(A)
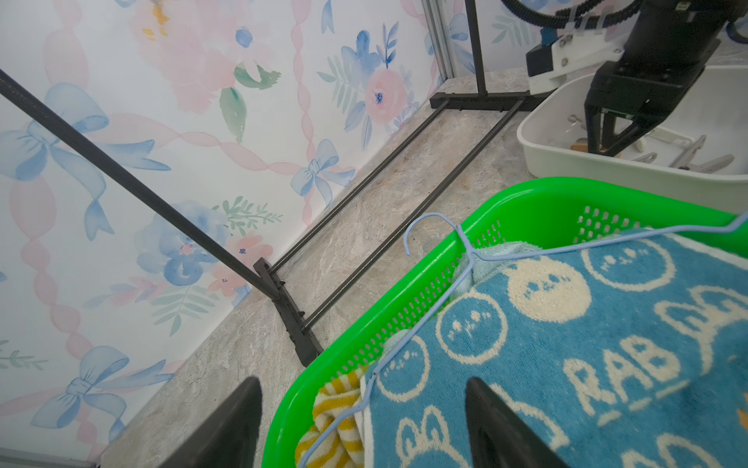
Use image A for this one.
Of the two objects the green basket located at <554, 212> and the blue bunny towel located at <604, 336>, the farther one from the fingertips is the green basket.
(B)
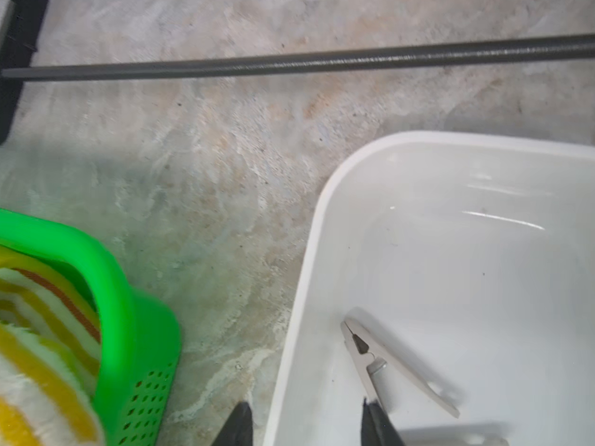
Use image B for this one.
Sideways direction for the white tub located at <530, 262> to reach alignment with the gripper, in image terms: left.
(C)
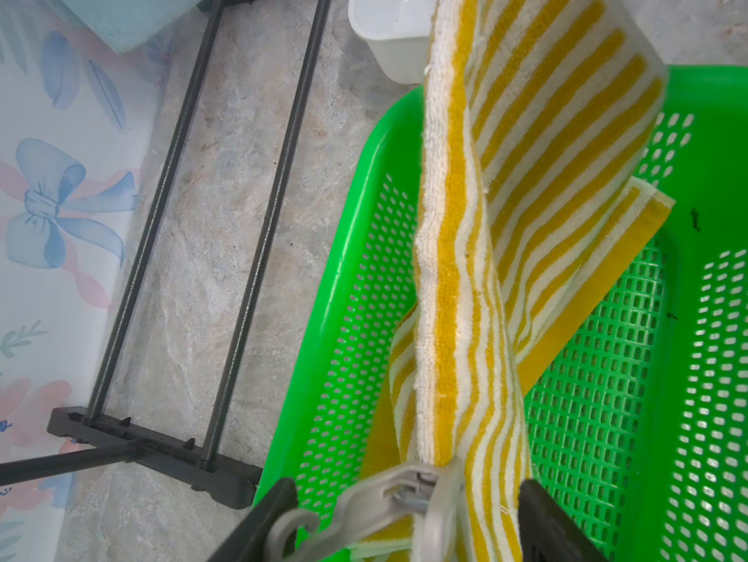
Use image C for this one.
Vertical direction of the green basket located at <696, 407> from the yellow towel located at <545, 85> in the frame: down
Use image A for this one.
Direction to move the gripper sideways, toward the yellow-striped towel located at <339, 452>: left.
